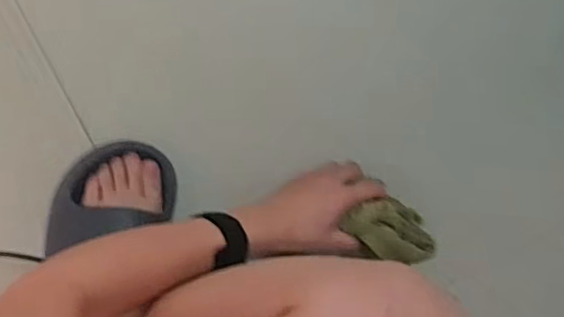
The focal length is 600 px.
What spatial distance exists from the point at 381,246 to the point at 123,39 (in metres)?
0.362

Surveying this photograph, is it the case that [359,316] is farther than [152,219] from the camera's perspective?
No

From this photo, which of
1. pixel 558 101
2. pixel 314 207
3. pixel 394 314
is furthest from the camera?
pixel 558 101

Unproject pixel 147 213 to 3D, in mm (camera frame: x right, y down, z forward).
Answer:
(-138, 56, 615)

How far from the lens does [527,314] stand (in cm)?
95.6

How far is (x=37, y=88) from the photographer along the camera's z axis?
2.039 feet

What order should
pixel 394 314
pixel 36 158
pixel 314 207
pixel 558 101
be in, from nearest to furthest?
1. pixel 394 314
2. pixel 314 207
3. pixel 36 158
4. pixel 558 101

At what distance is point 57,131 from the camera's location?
63.1 centimetres

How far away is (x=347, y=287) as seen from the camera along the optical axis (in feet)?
1.166

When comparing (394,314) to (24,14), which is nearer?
(394,314)

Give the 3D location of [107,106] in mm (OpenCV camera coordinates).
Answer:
(-193, -57, 660)

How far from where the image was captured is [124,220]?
0.612m

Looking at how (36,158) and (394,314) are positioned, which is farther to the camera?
(36,158)

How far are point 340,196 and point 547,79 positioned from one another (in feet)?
1.607

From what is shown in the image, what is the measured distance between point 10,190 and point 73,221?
9.5 centimetres

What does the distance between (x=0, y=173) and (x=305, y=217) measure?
337mm

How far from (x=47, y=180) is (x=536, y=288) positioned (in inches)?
29.63

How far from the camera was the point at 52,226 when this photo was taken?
0.629m

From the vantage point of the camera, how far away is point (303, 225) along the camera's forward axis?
1.852ft

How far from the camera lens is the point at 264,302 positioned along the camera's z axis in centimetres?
36.9

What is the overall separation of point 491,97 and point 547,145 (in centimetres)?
11.5

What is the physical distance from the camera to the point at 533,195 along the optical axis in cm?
105.9

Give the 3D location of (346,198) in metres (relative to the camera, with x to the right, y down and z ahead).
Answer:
(0.062, 0.039, 0.581)
